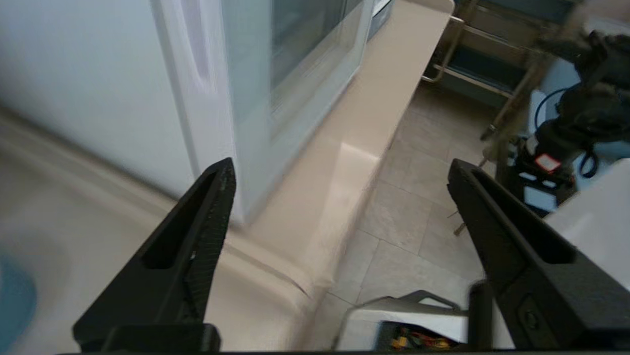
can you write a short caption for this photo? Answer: a robot gripper's view of a white appliance on a beige counter, with a tiled floor and some equipment beyond it.
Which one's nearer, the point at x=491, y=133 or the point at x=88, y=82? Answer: the point at x=88, y=82
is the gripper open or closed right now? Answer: the gripper is open, with a wide gap between its two black fingers.
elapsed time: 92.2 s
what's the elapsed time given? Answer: the elapsed time is 92.2 s.
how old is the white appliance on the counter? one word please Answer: unknown
